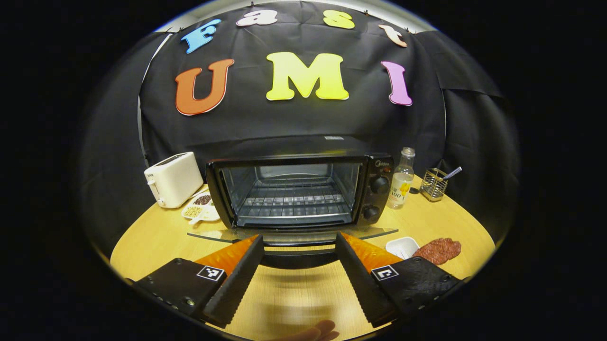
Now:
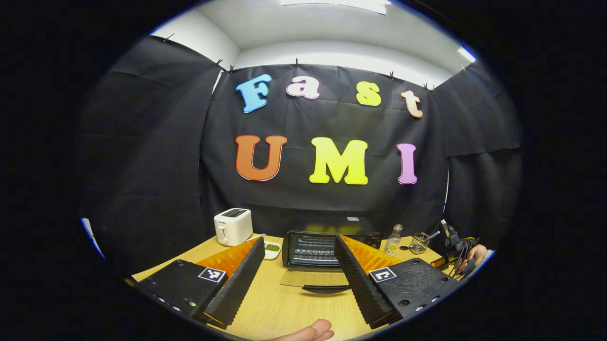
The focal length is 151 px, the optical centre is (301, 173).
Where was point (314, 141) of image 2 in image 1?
[270, 56]
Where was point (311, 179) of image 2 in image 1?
[269, 96]
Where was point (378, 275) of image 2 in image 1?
on the gripper
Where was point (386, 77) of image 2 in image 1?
[359, 12]
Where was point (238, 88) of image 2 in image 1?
[183, 38]
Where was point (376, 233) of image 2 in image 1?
[382, 154]
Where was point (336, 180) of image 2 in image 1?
[305, 94]
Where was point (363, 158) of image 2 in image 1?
[339, 71]
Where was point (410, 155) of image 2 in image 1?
[399, 75]
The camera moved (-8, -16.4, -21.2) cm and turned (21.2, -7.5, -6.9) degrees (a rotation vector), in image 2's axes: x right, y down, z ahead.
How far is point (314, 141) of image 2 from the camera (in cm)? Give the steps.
Match in image 1: (270, 56)
Lens distortion: too large to triangulate
Depth ≈ 84.1 cm
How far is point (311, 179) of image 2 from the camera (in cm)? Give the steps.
Match in image 1: (269, 96)
Lens distortion: too large to triangulate
Depth ≈ 82.3 cm
